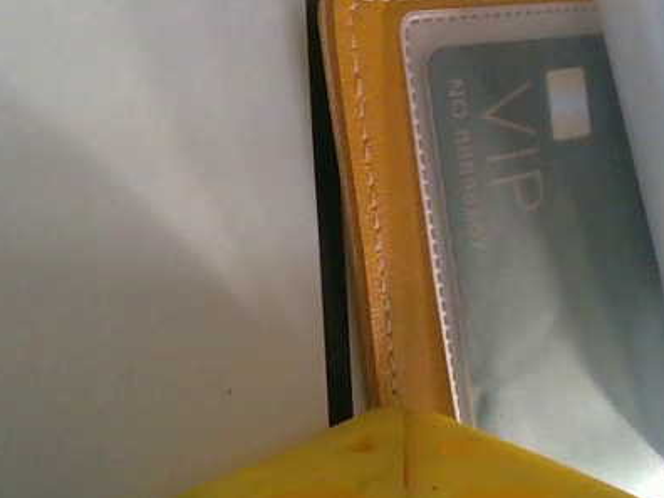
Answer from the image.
The spot at (534, 314) lies at roughly 3.9 inches from the camera.
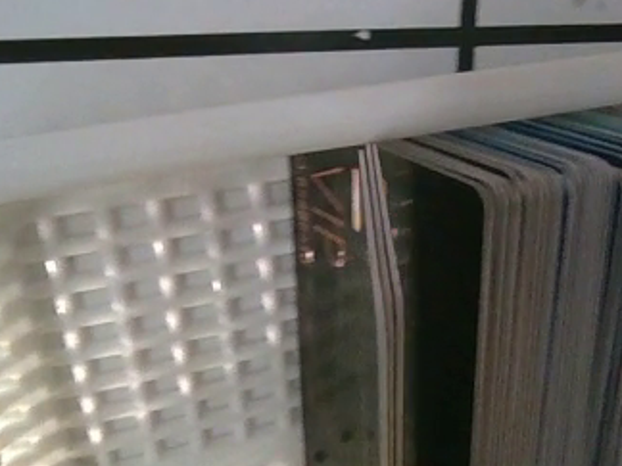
The spot at (473, 311) lies at roughly 4.1 inches from the camera.
